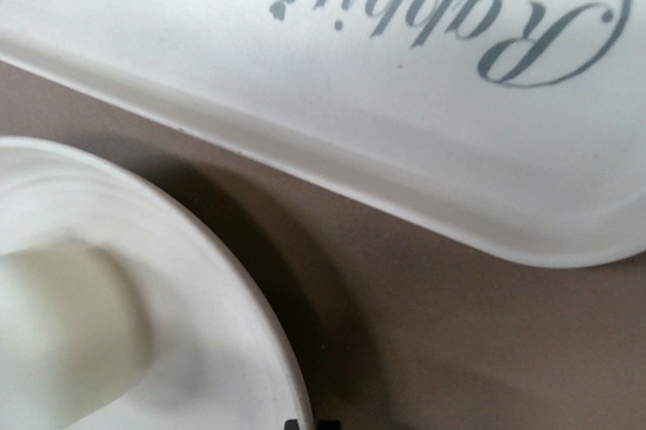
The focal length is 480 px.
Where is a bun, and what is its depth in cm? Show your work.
Location: (52, 328)
Endpoints: (44, 246), (75, 421)
Size in the image = sqrt((75 - 44)^2 + (421 - 246)^2) = 178 px
Real size ≈ 6.0 cm
Distance = focal length * real size / size in the image = 480 * 6.0 / 178 = 16.2 cm
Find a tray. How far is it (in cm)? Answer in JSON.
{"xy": [414, 113], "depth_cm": 12.1}
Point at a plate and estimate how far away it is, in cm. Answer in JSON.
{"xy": [212, 382], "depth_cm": 17.8}
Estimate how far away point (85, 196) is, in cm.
16.1
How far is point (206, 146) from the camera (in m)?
0.160
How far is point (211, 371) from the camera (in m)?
0.176
